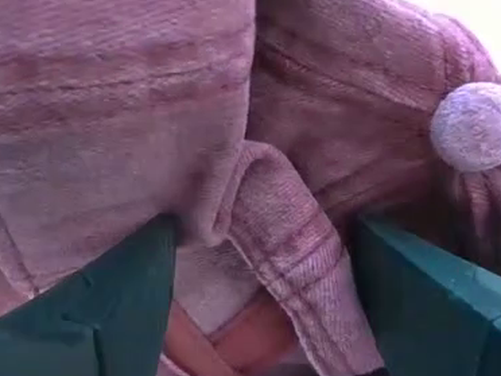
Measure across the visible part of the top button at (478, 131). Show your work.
Physical span ~ 1.7 cm
Edge pixels: (478, 82), (478, 171)
Span in pixels = 171 - 82 = 89 px
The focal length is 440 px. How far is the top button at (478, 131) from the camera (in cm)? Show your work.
Distance from the camera = focal length * physical span / span in pixels = 440 * 1.7 / 89 = 8.4 cm
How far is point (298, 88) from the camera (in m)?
0.09
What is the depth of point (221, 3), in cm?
7.2
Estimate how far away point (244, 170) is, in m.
0.09
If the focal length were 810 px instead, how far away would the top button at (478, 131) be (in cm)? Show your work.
Distance from the camera = focal length * physical span / span in pixels = 810 * 1.7 / 89 = 15.5 cm
